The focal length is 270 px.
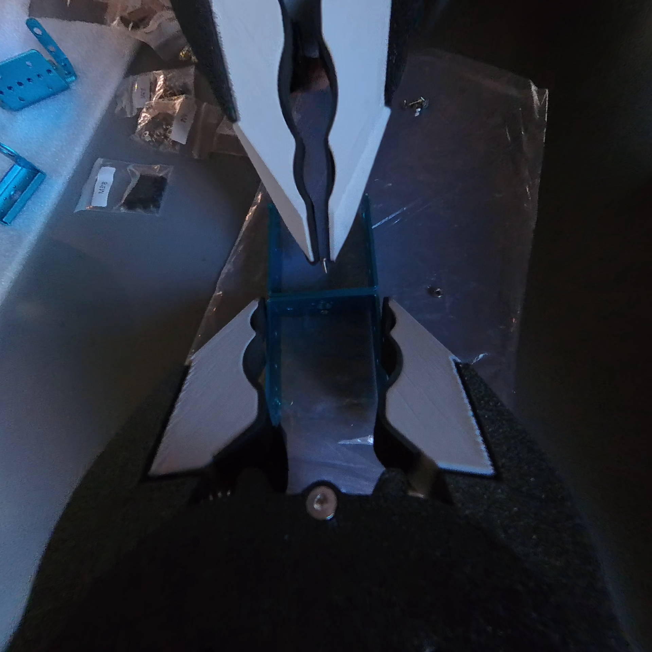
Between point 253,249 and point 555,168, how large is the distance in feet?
0.666

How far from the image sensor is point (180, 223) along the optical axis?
0.588 feet

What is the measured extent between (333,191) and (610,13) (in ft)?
0.978

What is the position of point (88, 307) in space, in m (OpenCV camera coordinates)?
(-0.145, -0.011, 0.167)

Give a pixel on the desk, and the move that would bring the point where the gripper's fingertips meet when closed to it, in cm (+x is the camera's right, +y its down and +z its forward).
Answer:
(123, 282), offset (-12.6, -1.3, 1.7)

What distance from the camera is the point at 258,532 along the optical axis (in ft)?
0.156

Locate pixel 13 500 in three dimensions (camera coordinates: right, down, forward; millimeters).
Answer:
(-162, 90, 141)

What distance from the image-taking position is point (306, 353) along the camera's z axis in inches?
6.11

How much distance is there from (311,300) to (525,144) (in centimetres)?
18.4

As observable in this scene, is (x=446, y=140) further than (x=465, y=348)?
Yes

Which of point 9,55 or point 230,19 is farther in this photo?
point 9,55

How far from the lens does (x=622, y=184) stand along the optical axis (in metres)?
0.174

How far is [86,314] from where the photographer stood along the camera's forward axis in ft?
0.543

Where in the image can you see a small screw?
[325,265]

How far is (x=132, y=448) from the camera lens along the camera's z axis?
65mm

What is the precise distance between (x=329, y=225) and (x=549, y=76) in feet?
0.726

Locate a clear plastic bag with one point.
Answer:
[458, 218]

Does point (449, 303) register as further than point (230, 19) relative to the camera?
Yes

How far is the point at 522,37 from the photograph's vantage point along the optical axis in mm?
208

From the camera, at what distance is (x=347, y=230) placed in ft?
0.425

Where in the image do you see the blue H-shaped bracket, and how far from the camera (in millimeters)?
(323,298), 138 millimeters
